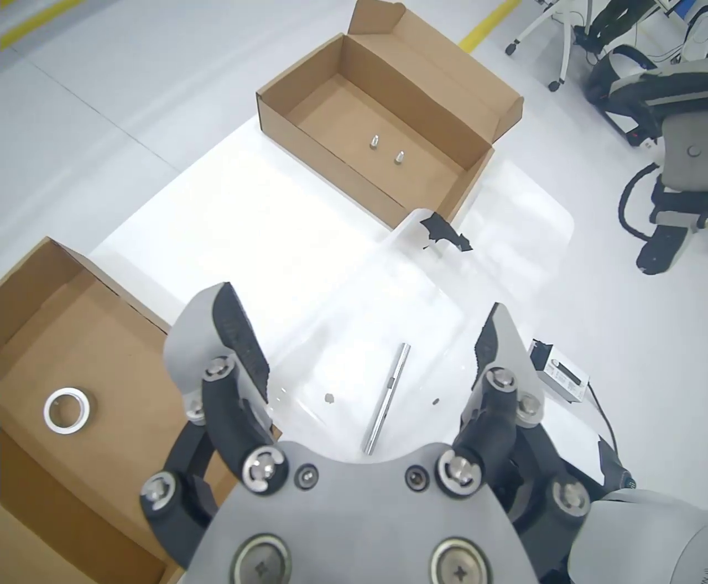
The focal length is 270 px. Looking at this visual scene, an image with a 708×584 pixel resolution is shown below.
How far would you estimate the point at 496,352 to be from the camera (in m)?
0.10

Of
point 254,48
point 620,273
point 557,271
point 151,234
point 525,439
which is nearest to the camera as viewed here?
point 525,439

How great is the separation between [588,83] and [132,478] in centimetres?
304.1

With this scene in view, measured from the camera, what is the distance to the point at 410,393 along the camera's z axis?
15.00 inches

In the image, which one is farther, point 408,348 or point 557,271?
point 557,271

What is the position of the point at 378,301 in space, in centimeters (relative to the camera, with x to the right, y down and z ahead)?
(4.2, 1.3, 40.3)

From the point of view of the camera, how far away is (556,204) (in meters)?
0.54

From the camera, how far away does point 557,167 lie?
149.3 centimetres

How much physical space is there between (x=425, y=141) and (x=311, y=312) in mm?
381

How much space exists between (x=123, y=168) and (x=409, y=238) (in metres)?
1.06

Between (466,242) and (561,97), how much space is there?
7.446ft

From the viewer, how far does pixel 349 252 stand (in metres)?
0.41

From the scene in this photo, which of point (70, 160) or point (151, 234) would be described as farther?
point (70, 160)

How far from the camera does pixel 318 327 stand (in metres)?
0.37

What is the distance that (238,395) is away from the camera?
0.08 m

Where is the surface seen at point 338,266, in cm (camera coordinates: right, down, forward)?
(-1.8, -3.9, 40.0)

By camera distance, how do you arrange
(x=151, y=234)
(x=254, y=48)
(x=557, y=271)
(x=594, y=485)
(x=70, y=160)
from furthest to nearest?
1. (x=254, y=48)
2. (x=70, y=160)
3. (x=594, y=485)
4. (x=557, y=271)
5. (x=151, y=234)

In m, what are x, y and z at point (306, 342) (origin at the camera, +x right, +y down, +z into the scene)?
(-0.060, 0.067, 0.364)

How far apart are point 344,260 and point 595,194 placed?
6.385 ft

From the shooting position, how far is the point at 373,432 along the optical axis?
1.139ft

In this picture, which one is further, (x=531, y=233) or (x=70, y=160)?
(x=70, y=160)

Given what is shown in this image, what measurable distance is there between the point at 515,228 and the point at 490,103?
0.944ft

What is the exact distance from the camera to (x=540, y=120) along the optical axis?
61.77 inches
